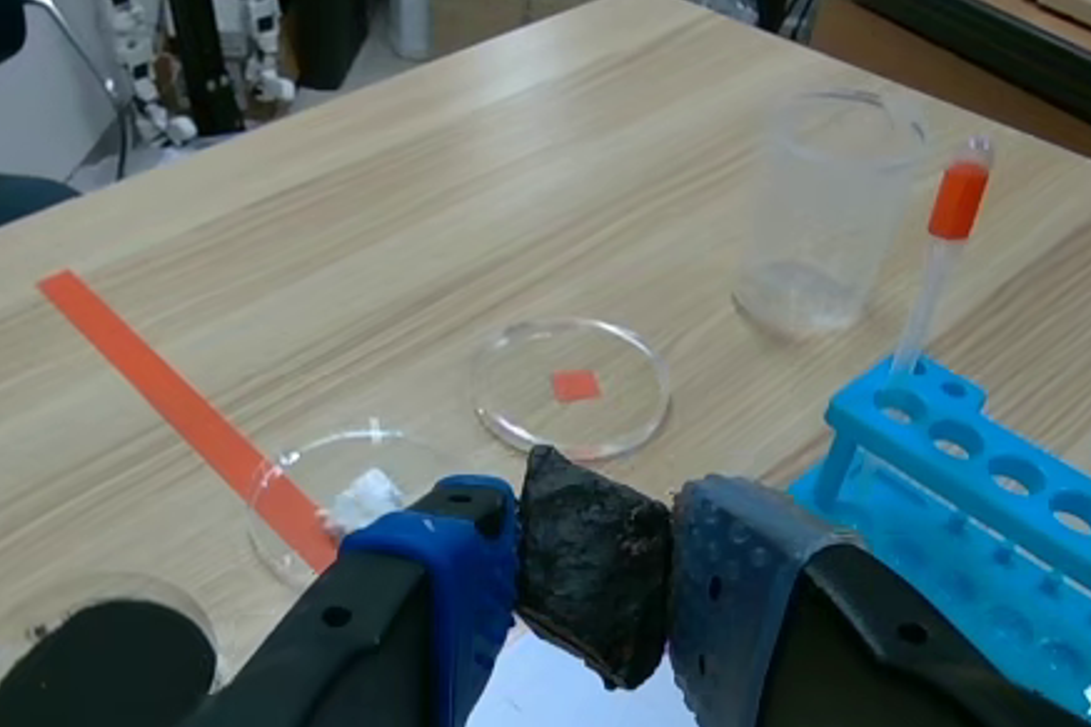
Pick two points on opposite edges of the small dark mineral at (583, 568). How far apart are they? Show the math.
True size: about 2.1 cm
Opposite edges: (521, 566), (668, 571)
Size in pixels = sqrt((668 - 521)^2 + (571 - 566)^2) = 147 px
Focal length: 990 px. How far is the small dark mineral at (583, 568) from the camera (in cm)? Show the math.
Depth = focal length * true size / size in pixels = 990 * 2.1 / 147 = 14.1 cm
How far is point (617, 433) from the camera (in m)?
0.43
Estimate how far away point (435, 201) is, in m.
0.55
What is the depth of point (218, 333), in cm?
47.1
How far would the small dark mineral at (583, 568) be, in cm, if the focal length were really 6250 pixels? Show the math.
Depth = focal length * true size / size in pixels = 6250 * 2.1 / 147 = 89.3 cm
